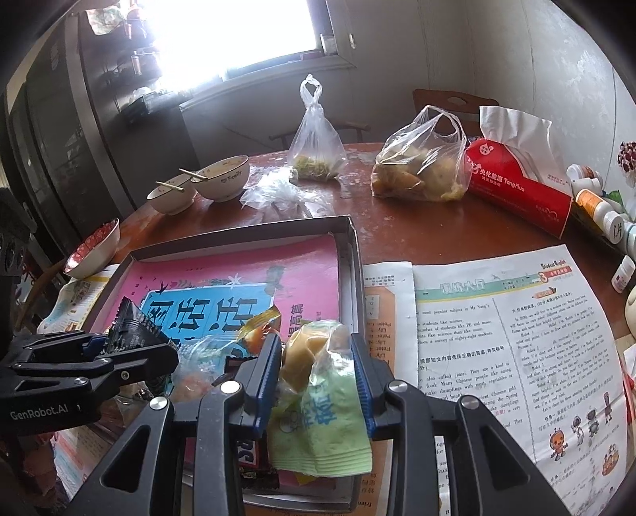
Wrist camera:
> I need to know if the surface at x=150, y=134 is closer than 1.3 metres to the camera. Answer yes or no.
Yes.
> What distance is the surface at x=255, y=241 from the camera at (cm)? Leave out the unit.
25.3
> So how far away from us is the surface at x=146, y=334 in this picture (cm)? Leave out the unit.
12.9
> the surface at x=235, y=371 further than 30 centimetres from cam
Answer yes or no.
No.
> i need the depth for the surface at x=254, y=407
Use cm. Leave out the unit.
7.3
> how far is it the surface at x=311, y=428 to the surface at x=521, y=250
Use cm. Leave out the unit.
28.2
